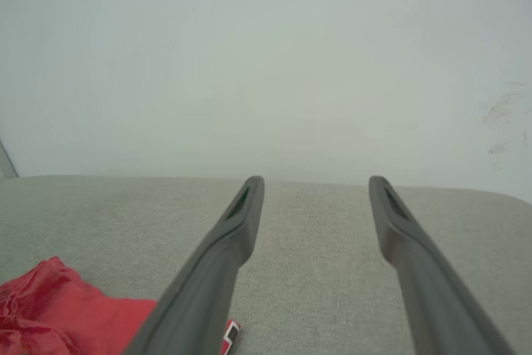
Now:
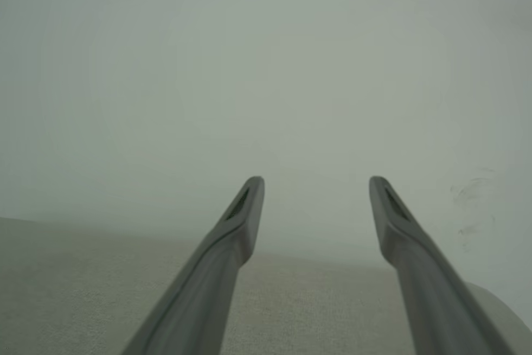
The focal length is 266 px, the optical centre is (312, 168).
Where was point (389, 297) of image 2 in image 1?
[424, 204]
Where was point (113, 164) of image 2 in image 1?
[148, 119]
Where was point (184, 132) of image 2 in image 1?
[210, 79]
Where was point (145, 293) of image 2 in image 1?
[204, 213]
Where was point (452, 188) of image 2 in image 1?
[481, 106]
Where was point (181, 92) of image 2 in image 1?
[201, 38]
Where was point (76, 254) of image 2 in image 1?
[135, 193]
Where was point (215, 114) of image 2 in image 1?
[237, 56]
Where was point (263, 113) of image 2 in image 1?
[283, 49]
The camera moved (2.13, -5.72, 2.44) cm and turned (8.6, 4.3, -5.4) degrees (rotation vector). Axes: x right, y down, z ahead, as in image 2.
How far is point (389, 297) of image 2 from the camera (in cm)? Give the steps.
In image 1: (424, 204)
Lens distortion: small
Without the rotation = (424, 204) rotated by (-8.6, -4.3, 5.4) degrees = (399, 254)
Parallax in y = 254 - 297 = -43 px
Pixels from centre = 254 - 168 = 86 px
Depth = (focal length * move down - pixels from centre * move ahead) / parallax = (266 * (-5.72) - 86 * 2.44) / (-43) = (-1521.52 - 209.84) / (-43) = -1731.36 / (-43) = 40.3 cm
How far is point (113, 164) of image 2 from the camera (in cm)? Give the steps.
In image 1: (148, 119)
Lens distortion: small
Without the rotation = (148, 119) rotated by (-8.6, -4.3, 5.4) degrees = (127, 141)
Parallax in y = 141 - 164 = -23 px
Pixels from centre = 141 - 168 = -27 px
Depth = (focal length * move down - pixels from centre * move ahead) / parallax = (266 * (-5.72) - (-27) * 2.44) / (-23) = (-1521.52 - (-65.88)) / (-23) = -1455.64 / (-23) = 63.3 cm
